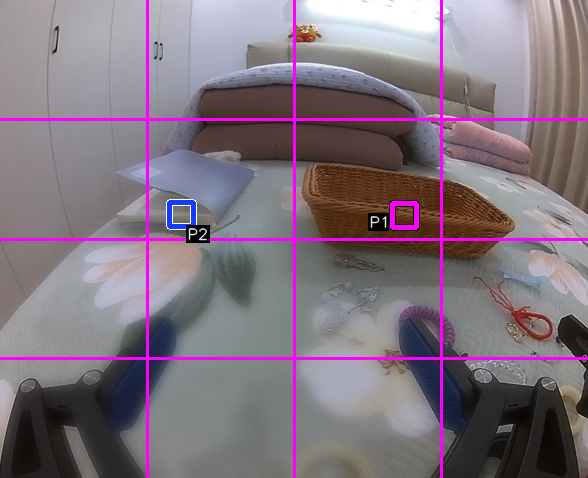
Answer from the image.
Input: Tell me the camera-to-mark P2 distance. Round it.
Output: Roughly 36 cm.
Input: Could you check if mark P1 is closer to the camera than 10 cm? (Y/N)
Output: N.
